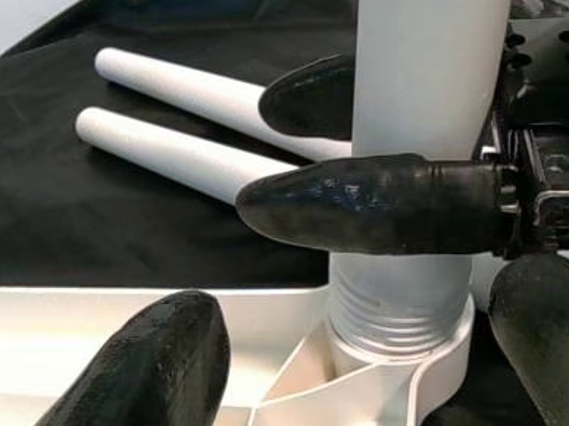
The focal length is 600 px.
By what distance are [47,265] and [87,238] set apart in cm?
2.2

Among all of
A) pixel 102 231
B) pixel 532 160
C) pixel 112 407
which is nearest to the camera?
pixel 112 407

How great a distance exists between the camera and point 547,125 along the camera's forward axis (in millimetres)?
144

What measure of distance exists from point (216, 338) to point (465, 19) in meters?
0.089

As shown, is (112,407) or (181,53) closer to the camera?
(112,407)

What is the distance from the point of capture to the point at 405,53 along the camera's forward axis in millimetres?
138

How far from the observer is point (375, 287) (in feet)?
0.569

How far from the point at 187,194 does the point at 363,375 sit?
160 millimetres

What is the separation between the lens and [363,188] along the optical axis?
0.139 metres

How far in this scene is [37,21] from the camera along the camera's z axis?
0.512 m

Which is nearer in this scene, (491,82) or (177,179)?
(491,82)

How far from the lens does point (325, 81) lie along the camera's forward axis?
20.4 centimetres

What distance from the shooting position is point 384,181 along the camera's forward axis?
0.139 metres

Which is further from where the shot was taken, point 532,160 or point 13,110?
point 13,110

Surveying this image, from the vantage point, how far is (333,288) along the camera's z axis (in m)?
0.191

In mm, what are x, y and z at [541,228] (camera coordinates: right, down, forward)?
(59, 4, 135)

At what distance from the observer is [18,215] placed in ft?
1.013

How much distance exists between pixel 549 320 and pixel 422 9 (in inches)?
3.11

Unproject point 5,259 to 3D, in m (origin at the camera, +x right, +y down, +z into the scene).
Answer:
(-0.132, 0.022, 0.286)

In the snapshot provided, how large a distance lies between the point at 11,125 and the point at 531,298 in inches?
14.23

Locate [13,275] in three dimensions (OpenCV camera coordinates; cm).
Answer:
(-12.4, 2.9, 27.7)

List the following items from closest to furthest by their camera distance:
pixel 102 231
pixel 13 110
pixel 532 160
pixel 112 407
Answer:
pixel 112 407
pixel 532 160
pixel 102 231
pixel 13 110
